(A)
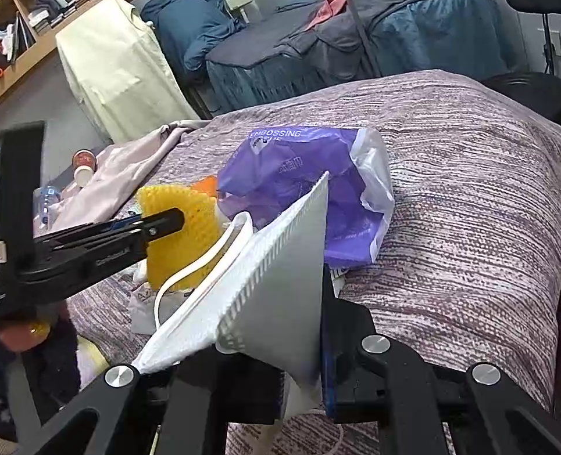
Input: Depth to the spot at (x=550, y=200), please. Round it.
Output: Around 0.20 meters
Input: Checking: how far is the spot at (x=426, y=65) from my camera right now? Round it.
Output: Around 0.74 meters
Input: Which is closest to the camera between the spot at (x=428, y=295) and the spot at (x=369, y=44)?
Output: The spot at (x=428, y=295)
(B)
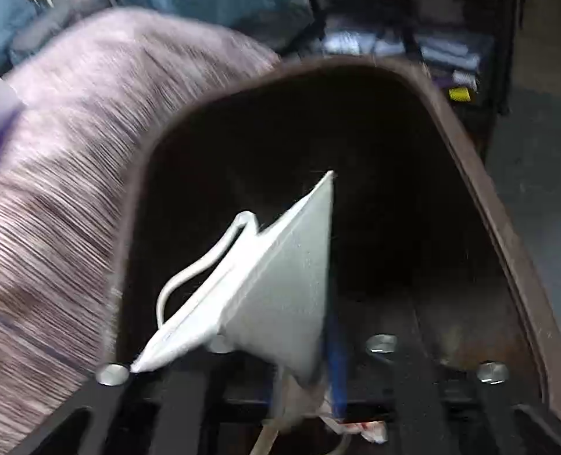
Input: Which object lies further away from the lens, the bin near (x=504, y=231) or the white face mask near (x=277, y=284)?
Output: The bin
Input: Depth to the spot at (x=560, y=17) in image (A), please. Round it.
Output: Around 0.60 meters
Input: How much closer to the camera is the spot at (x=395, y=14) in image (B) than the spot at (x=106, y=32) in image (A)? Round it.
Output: 0.87 meters
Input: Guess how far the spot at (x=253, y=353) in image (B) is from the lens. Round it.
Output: Around 0.08 meters
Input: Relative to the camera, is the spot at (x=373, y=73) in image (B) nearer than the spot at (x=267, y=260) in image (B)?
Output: No
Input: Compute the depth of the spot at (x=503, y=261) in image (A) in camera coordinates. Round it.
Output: Around 0.17 meters
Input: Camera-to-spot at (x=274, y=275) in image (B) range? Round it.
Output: Around 0.09 meters
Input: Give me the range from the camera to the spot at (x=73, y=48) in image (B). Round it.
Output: Around 0.29 meters
